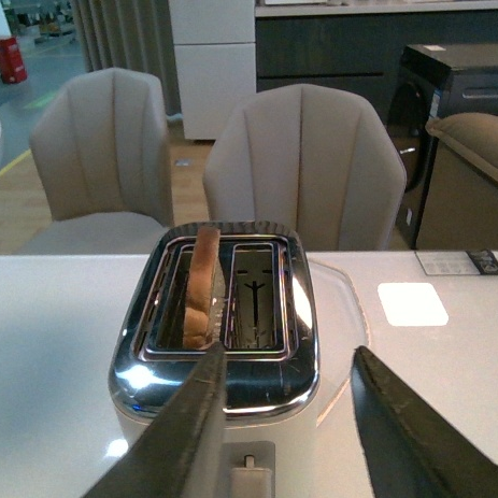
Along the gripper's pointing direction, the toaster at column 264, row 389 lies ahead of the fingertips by 12.4cm.
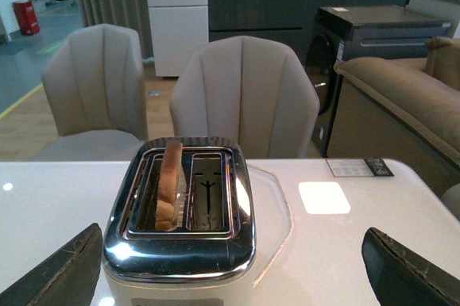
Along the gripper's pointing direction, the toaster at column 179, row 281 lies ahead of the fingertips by 10.9cm.
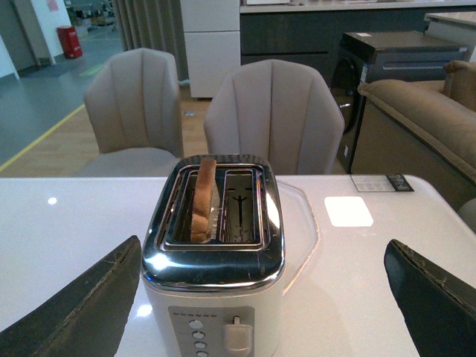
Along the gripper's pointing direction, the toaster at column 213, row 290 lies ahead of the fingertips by 10.8cm.
